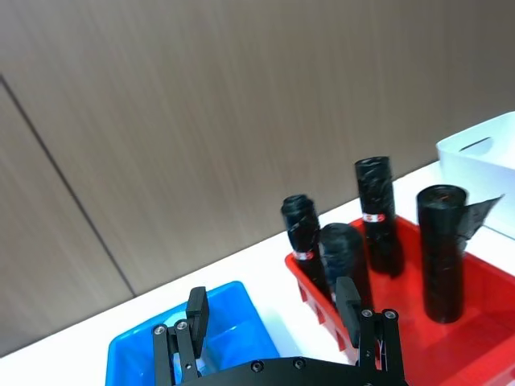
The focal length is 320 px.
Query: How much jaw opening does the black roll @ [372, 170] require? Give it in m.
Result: 0.041 meters
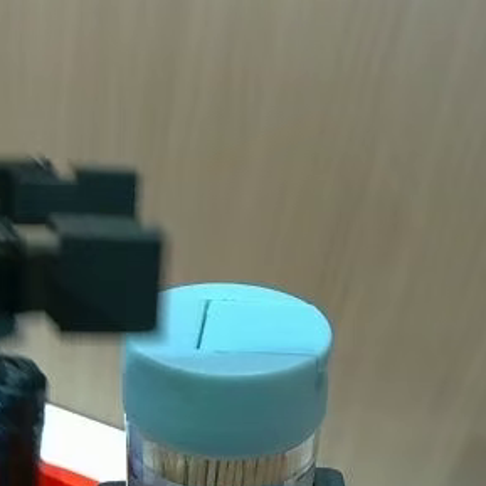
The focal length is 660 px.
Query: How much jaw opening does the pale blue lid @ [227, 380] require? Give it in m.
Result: 0.040 meters
